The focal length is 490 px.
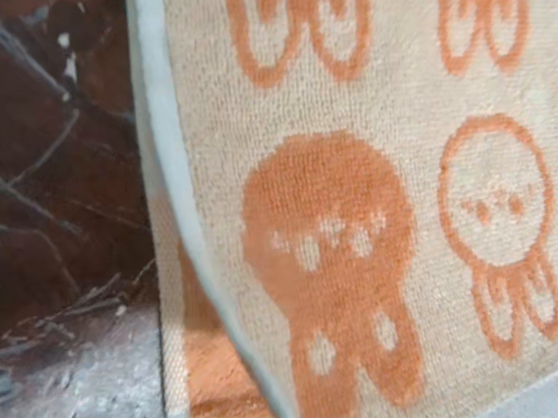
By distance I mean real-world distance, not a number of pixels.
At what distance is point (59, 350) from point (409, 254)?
96 mm

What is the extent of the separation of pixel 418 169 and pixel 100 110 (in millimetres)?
87

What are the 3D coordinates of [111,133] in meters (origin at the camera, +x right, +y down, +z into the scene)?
(-0.040, -0.017, 0.118)

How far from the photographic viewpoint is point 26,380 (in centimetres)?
12.1

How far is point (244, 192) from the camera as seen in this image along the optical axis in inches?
4.77

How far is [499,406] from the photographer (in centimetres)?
16.3

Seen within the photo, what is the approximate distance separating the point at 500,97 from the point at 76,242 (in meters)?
0.13

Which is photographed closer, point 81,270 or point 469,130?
point 81,270

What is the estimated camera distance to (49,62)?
0.11m

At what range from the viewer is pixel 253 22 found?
11.7 centimetres

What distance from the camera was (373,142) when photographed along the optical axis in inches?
5.27

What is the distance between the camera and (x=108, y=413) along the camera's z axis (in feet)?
0.43

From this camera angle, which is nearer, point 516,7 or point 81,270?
point 81,270

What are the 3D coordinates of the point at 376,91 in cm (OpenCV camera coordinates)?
(2.7, -3.0, 13.2)

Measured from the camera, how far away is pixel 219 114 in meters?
0.12

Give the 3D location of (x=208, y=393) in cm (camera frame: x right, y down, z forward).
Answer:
(-1.9, 4.8, 13.7)

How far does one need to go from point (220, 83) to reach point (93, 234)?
0.05 meters

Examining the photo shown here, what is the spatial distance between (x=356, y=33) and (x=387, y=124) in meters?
0.02

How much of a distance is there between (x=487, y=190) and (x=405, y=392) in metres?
0.06

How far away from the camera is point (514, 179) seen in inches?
6.19

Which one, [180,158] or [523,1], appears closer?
[180,158]
